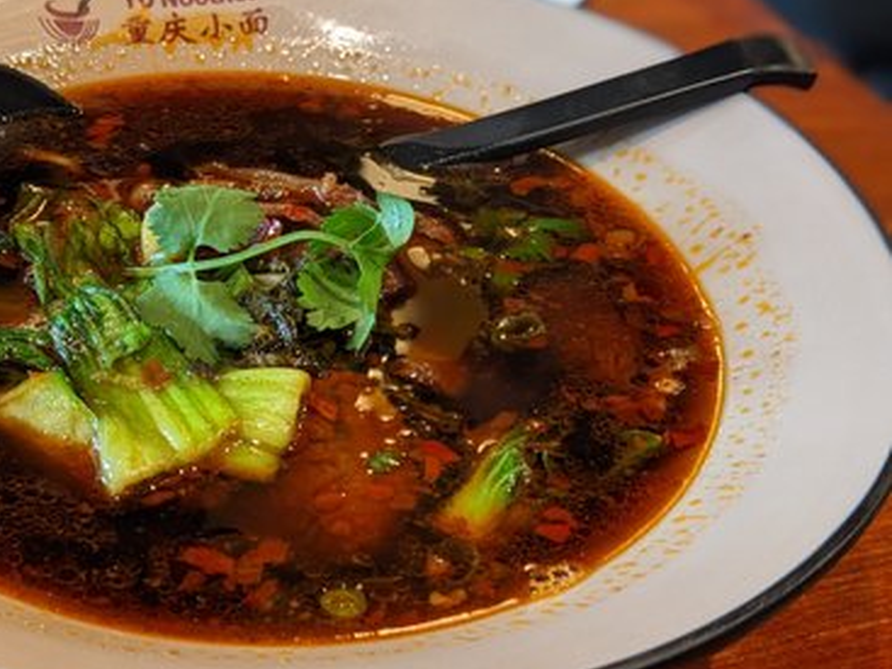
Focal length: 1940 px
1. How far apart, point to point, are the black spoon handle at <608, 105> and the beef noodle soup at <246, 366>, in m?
0.108 m
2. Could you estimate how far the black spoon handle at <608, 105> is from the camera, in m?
0.409 m
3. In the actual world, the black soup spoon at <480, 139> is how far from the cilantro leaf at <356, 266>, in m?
0.068 m
